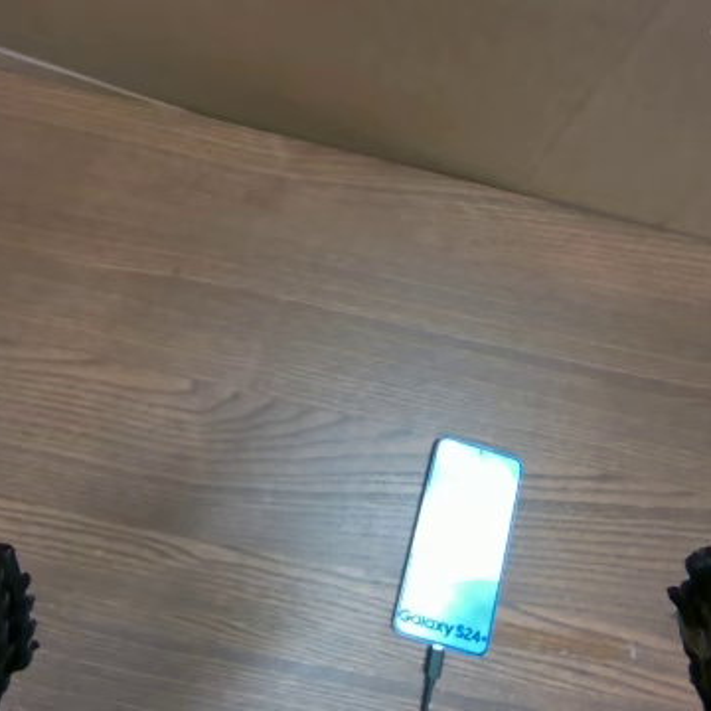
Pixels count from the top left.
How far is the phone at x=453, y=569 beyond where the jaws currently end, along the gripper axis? about 308 mm
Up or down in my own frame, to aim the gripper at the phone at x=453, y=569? down
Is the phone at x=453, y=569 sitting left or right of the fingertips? right
